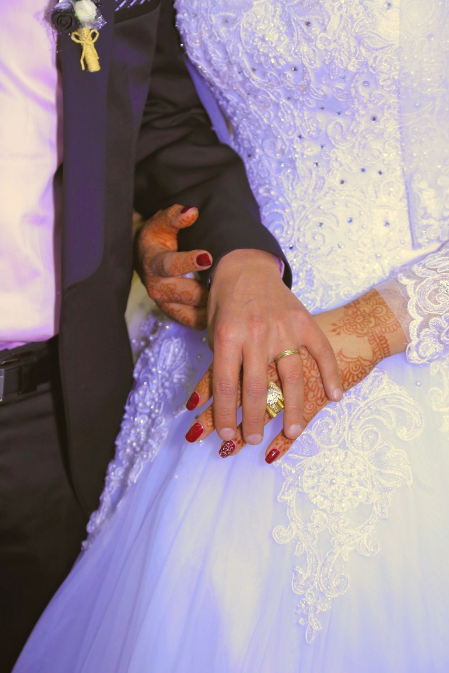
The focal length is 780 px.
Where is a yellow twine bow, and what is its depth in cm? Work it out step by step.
Pixel: (87, 48)
Edges: (83, 28), (94, 72)
Size in the image = sqrt((94 - 83)**2 + (72 - 28)**2) = 45 px
True size ~ 4.3 cm
Depth = focal length * true size / size in the image = 780 * 4.3 / 45 = 74.5 cm
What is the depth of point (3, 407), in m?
0.89
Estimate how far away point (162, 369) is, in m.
0.89
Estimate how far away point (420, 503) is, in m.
0.74
